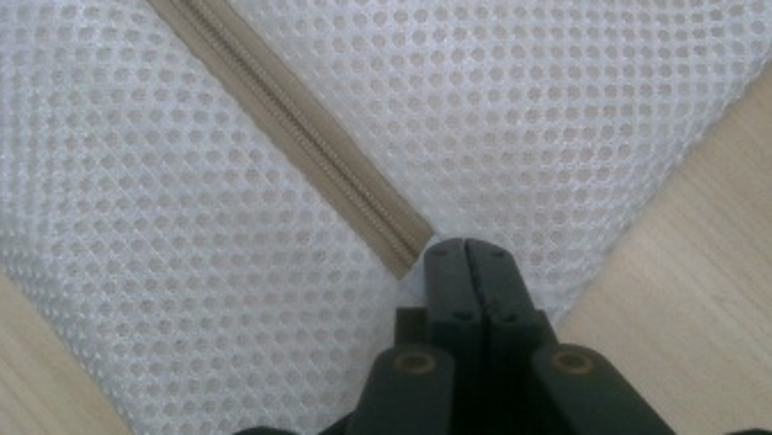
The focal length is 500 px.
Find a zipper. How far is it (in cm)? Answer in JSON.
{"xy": [303, 124], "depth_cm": 11.3}
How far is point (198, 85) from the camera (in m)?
0.113
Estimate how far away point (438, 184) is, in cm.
11.0
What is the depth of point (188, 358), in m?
0.108
